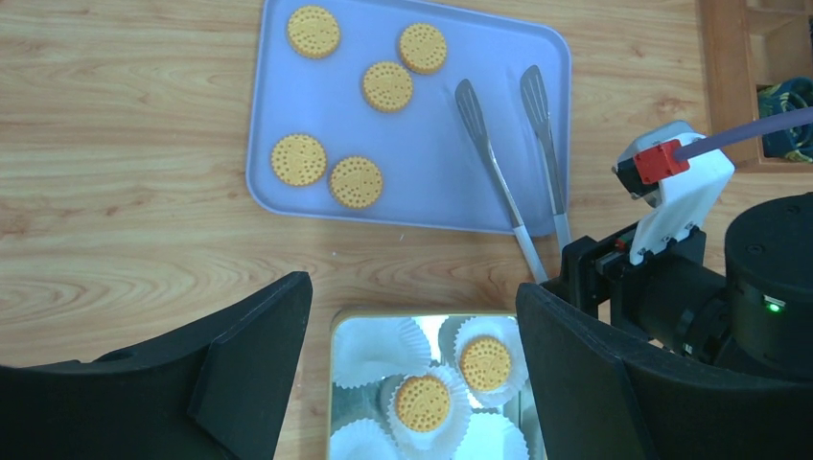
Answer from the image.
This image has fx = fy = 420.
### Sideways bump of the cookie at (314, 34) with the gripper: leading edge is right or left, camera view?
left

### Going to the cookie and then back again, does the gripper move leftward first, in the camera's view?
yes

